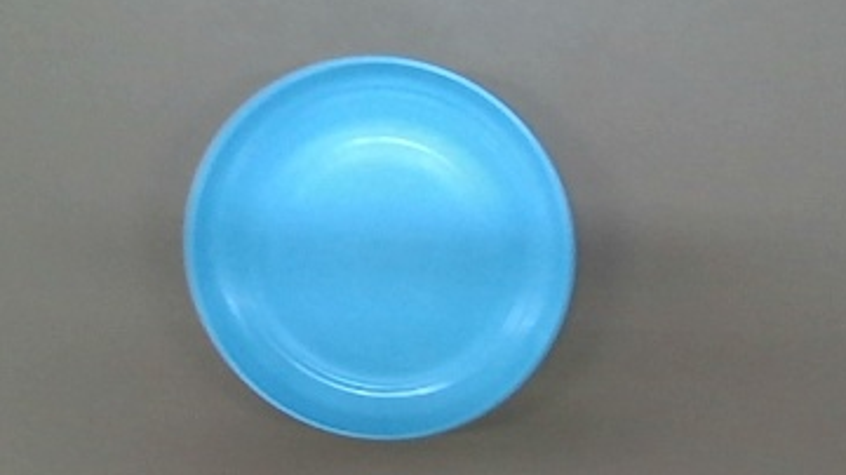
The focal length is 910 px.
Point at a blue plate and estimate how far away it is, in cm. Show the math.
Location: (381, 255)
Endpoints: (241, 108), (518, 386)
Span in the image = √((518 − 241)² + (386 − 108)²) = 392 px
Physical span ≈ 20.0 cm
Depth = focal length × physical span / span in the image = 910 × 20.0 / 392 = 46.4 cm
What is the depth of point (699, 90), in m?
0.462
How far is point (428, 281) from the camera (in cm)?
48.9
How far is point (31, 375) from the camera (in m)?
0.513
